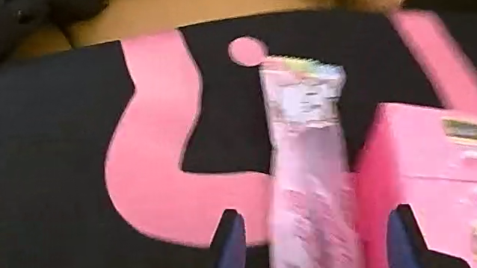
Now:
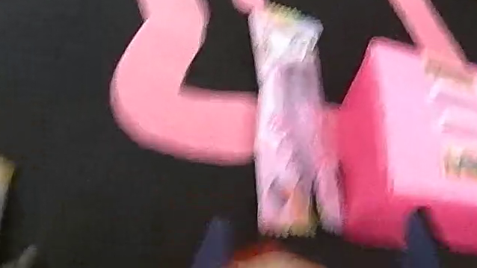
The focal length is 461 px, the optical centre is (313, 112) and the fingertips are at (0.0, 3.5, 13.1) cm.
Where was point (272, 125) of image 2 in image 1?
[288, 201]
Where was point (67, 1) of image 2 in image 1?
[48, 78]
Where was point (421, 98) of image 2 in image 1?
[447, 164]
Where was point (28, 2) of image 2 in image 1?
[7, 83]
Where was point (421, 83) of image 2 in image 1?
[444, 145]
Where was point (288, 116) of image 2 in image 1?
[307, 189]
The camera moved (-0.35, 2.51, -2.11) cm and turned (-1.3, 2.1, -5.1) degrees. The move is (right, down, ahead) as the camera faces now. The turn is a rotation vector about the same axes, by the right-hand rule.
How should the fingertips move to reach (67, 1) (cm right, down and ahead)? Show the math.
Same point in image 1: (48, 78)
Lens distortion: too large to triangulate
Estimated depth ≈ 20.4 cm
Right of the camera ≈ -12.4 cm
Down from the camera ≈ -5.6 cm
Offset = (right, down, depth) - fingertips = (-12.4, -5.6, 20.4) - (0.0, 3.5, 13.1) = (-12.4, -9.1, 7.3) cm
If I closed now, would that point be between the fingertips? no
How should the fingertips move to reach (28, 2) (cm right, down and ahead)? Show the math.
Same point in image 1: (7, 83)
Lens distortion: large, but it has little effect on this depth
Without the rotation = (7, 83) rotated by (1.3, -2.1, 5.1) degrees = (-14, 43)
Parallax in x = -14 - 28 = -42 px
Pixels from centre = -14 - 313 = -327 px
Depth = (focal length * move right - pixels from centre * move ahead) / parallax = (461 * (-0.35) - (-327) * (-2.11)) / (-42) = (-161.35 - 689.97) / (-42) = -851.32 / (-42) = 20.3 cm
Right of the camera ≈ -14.9 cm
Down from the camera ≈ -5.8 cm
Offset = (right, down, depth) - fingertips = (-14.9, -5.8, 20.3) - (0.0, 3.5, 13.1) = (-14.9, -9.3, 7.2) cm
If I closed now, would that point be between the fingertips? no
